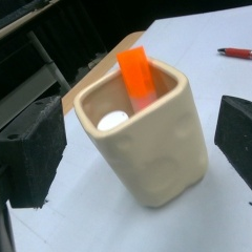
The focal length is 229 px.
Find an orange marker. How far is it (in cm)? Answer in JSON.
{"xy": [137, 76], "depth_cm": 19.3}
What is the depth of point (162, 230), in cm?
19.8
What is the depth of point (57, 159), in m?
0.103
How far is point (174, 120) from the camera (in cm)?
16.0
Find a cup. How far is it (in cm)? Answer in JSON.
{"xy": [153, 152], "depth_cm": 16.6}
